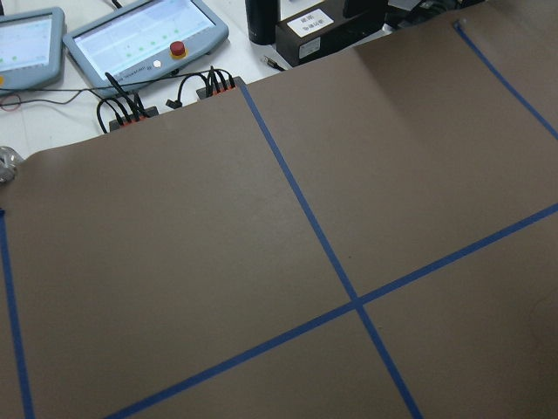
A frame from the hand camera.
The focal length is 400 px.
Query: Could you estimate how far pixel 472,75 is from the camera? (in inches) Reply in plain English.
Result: From the lens, pixel 472,75 is about 26.5 inches away.
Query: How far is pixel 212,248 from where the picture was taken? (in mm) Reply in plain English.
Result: Pixel 212,248 sits 539 millimeters from the camera.
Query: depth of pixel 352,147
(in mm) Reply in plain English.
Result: Relative to the camera, pixel 352,147 sits at a depth of 611 millimeters.
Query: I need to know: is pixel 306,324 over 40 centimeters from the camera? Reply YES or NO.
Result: YES
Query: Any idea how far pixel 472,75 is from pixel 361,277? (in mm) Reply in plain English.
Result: Straight-line distance, pixel 472,75 to pixel 361,277: 409 millimeters.
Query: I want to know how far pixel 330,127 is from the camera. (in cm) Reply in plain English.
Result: Pixel 330,127 appears at a camera distance of 62.8 centimeters.
